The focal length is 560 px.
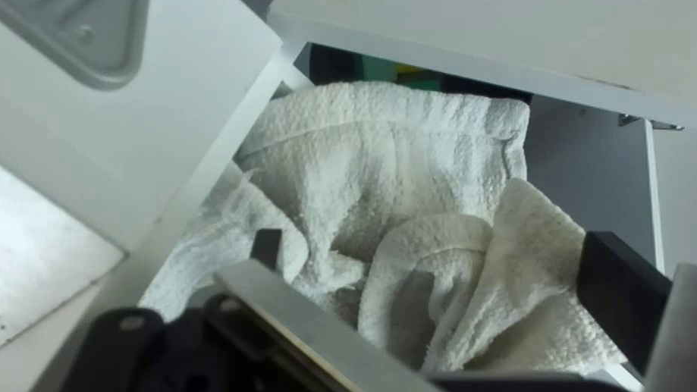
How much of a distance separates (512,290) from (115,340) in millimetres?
130

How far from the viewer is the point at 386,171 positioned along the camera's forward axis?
203mm

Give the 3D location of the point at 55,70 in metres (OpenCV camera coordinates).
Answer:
(-0.065, -0.028, 0.120)

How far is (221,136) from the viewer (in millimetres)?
150

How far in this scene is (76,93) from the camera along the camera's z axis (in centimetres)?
12.2

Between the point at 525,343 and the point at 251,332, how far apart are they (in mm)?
116

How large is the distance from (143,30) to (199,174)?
4.0 centimetres

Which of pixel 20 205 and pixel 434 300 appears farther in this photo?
pixel 434 300

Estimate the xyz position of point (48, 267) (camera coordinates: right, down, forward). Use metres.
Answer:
(-0.075, 0.018, 0.138)

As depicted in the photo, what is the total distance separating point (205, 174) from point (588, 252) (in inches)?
4.28

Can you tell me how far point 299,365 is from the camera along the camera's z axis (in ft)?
0.294

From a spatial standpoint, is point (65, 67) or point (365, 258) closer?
point (65, 67)

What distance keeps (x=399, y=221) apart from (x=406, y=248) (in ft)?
0.045

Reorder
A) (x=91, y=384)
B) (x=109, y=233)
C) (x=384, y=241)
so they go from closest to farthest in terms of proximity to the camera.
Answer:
(x=91, y=384) < (x=109, y=233) < (x=384, y=241)

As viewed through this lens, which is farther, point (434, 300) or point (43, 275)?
point (434, 300)

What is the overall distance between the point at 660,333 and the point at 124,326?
9.6 centimetres

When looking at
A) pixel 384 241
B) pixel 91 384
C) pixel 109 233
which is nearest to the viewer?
pixel 91 384

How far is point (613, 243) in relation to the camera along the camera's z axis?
0.499 feet

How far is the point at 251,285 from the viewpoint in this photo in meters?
0.114

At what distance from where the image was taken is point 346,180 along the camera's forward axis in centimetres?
19.9

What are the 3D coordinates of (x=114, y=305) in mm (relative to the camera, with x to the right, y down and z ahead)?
(-55, 26, 130)

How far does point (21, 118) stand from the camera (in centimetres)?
11.2

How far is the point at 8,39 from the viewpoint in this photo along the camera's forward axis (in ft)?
0.372
